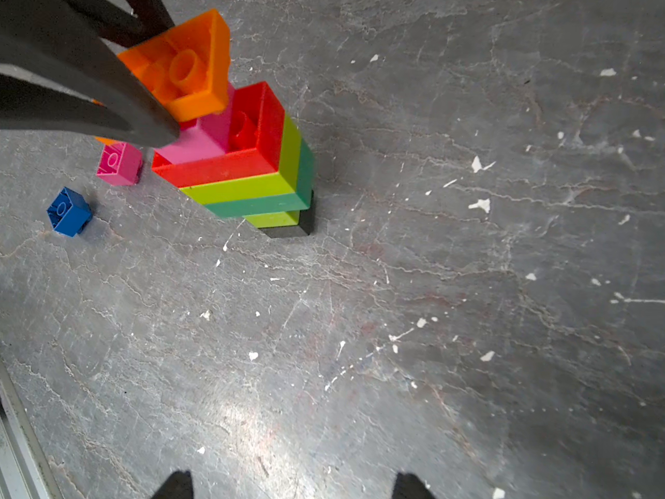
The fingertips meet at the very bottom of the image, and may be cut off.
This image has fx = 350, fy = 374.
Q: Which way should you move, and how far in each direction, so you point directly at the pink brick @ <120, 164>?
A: left 16.7cm, up 4.0cm
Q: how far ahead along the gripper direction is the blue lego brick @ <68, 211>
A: 27.1cm
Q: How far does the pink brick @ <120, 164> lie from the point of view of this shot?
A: 32.2cm
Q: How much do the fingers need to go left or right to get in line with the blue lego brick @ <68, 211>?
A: left 22.6cm
